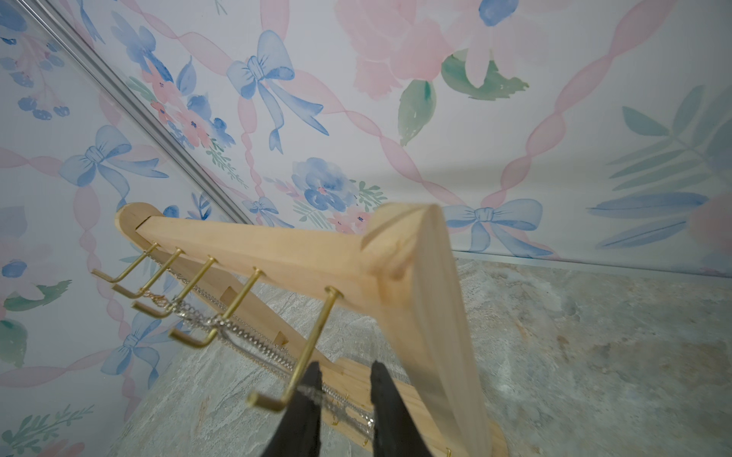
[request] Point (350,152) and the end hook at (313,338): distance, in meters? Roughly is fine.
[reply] ~0.39 m
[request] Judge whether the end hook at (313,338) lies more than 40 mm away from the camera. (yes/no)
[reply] Yes
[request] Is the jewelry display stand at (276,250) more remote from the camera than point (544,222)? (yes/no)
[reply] No
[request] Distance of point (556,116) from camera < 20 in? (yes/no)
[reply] Yes
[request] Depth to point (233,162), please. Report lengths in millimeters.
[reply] ~612 mm
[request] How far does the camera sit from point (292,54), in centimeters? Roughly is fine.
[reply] ~35 cm
